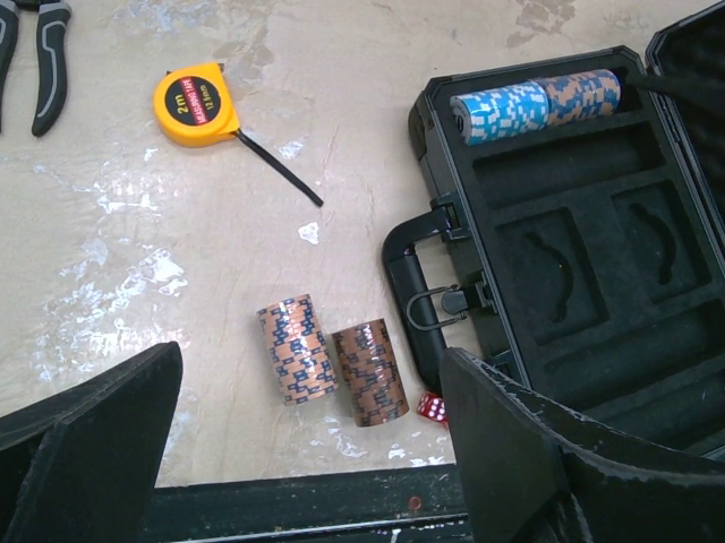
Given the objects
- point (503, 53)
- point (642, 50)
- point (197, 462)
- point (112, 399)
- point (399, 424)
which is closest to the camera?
point (112, 399)

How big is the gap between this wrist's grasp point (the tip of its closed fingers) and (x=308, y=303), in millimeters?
190

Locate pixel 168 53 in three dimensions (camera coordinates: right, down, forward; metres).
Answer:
(-0.154, -0.172, 0.376)

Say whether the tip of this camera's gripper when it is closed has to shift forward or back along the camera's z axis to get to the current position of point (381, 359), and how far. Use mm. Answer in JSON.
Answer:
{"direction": "forward", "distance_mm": 189}

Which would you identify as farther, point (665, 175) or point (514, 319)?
point (665, 175)

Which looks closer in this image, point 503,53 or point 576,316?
point 576,316

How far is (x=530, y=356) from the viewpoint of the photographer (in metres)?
0.349

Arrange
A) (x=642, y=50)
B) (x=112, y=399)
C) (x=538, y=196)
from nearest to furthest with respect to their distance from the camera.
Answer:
(x=112, y=399) → (x=538, y=196) → (x=642, y=50)

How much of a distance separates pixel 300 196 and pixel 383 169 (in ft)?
0.243

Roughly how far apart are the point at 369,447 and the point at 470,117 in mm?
252

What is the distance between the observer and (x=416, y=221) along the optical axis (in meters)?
0.370

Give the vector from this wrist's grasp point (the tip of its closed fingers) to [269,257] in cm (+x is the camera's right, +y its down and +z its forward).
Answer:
(-5.5, -3.6, 22.0)

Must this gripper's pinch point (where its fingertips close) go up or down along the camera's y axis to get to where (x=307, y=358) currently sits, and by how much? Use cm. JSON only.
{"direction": "down", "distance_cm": 3.2}

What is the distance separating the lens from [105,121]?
35.4 centimetres

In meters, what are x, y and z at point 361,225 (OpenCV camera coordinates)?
(-0.001, -0.037, 0.392)

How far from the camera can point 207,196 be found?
0.364 meters

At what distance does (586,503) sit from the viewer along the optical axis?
2.60 inches

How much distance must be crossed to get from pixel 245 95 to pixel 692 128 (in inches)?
14.88

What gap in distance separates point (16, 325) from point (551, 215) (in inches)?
15.51

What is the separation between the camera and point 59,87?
1.116 ft

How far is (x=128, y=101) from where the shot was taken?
1.185ft

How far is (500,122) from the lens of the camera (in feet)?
1.196

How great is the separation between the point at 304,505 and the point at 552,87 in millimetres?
360

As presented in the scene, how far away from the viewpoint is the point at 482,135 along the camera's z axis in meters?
0.365

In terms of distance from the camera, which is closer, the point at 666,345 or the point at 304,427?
the point at 304,427

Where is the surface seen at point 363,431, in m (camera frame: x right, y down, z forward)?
(0.000, 0.119, 0.363)

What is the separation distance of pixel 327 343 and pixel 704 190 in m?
0.335
